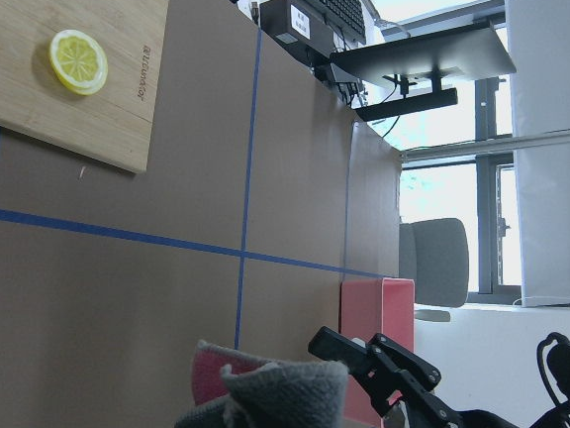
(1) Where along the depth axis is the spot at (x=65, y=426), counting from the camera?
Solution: Approx. 46.7 cm.
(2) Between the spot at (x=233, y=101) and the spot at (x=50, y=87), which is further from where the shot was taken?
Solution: The spot at (x=233, y=101).
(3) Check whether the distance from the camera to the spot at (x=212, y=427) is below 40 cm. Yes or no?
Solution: Yes.
